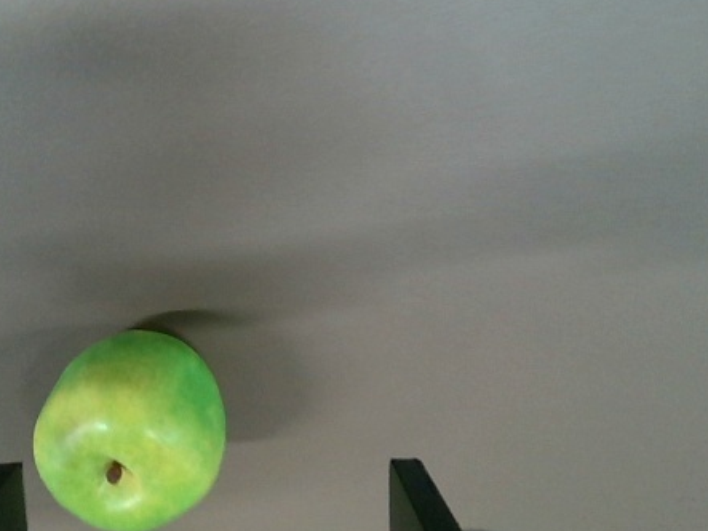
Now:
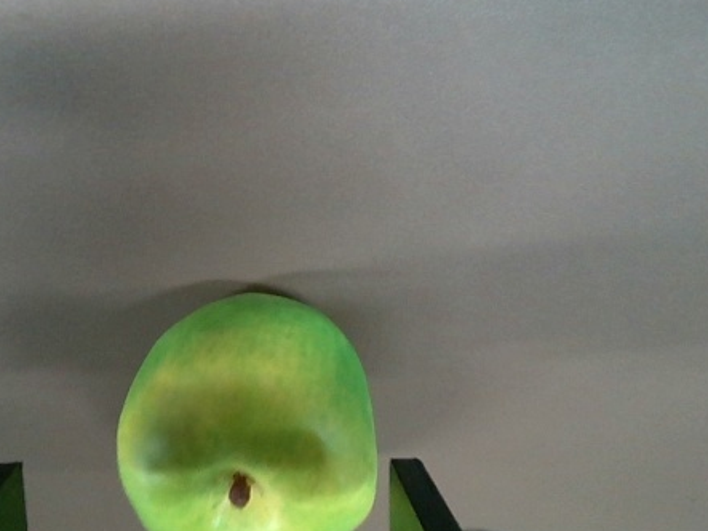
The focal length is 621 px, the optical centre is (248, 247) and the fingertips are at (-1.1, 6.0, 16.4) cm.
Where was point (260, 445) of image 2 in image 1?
[119, 441]
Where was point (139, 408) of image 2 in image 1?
[44, 418]
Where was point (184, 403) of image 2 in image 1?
[70, 415]
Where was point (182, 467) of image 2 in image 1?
[72, 458]
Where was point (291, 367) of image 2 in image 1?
[141, 387]
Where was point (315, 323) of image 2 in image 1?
[170, 353]
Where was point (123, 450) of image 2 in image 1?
[36, 447]
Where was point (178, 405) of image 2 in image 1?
[66, 416]
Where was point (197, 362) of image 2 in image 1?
[79, 386]
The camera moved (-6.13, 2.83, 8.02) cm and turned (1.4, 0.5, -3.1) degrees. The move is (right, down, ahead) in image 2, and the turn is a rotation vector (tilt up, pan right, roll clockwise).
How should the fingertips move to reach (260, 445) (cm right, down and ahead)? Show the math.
Same point in image 1: (119, 441)
Lens distortion: small
With the camera's turn undone = (119, 441) rotated by (-1.4, -0.5, 3.1) degrees = (101, 451)
Disparity in x = 101 − 260 = -159 px
Pixels from centre = 101 − 248 = -147 px
Depth = (focal length × move right − pixels from centre × move ahead) ÷ disparity = (621 × (-6.13) − (-147) × 8.02) ÷ (-159) = (-3806.73 − (-1178.94)) ÷ (-159) = -2627.79 ÷ (-159) = 16.5 cm
Right of the camera = (x − centre x) × depth ÷ focal length = (260 − 248) × 16.5 ÷ 621 = 0.3 cm
Down from the camera = (y − centre y) × depth ÷ focal length = (445 − 247) × 16.5 ÷ 621 = 5.3 cm
From the fingertips = (right, down, depth) − fingertips = (0.3, 5.3, 16.5) − (-1.1, 6.0, 16.4) = (1.4, -0.7, 0.1) cm
Between the fingers? yes
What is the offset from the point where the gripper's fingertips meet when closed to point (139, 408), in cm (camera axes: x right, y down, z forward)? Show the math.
Same point in image 1: (44, 418)
Lens distortion: small
With the camera's turn undone = (44, 418) rotated by (-1.4, -0.5, 3.1) degrees = (27, 423)
Disparity in x = 27 − 139 = -112 px
Pixels from centre = 27 − 248 = -221 px
Depth = (focal length × move right − pixels from centre × move ahead) ÷ disparity = (621 × (-6.13) − (-221) × 8.02) ÷ (-112) = (-3806.73 − (-1772.42)) ÷ (-112) = -2034.31 ÷ (-112) = 18.2 cm
Right of the camera = (x − centre x) × depth ÷ focal length = (139 − 248) × 18.2 ÷ 621 = -3.2 cm
Down from the camera = (y − centre y) × depth ÷ focal length = (408 − 247) × 18.2 ÷ 621 = 4.7 cm
From the fingertips = (right, down, depth) − fingertips = (-3.2, 4.7, 18.2) − (-1.1, 6.0, 16.4) = (-2.1, -1.3, 1.8) cm
Between the fingers? no
